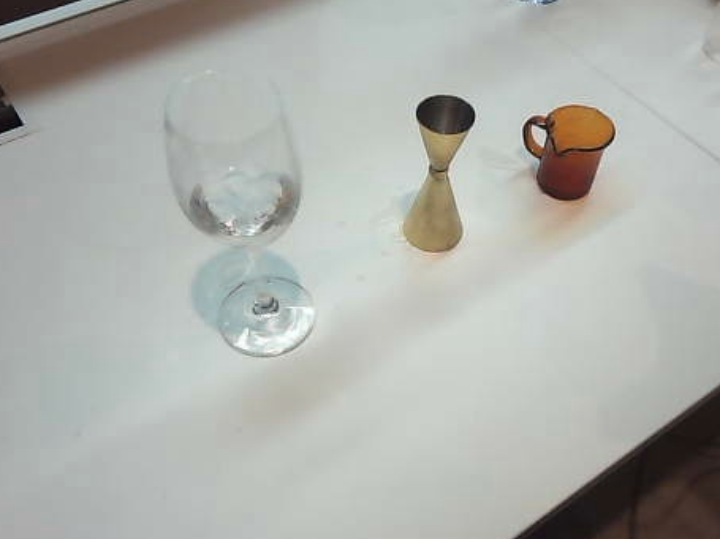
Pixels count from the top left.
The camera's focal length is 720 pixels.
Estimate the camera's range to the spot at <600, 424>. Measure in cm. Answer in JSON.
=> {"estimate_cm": 50.2}
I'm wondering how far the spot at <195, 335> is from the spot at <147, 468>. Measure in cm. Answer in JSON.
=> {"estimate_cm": 10.8}
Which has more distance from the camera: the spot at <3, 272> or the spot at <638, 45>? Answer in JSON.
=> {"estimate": "spot at <638, 45>"}
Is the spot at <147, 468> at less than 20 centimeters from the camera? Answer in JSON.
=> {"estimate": false}
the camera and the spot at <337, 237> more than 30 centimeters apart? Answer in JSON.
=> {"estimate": true}
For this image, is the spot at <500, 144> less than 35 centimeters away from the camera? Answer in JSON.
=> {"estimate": false}
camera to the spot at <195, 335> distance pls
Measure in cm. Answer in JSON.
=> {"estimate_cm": 55.6}
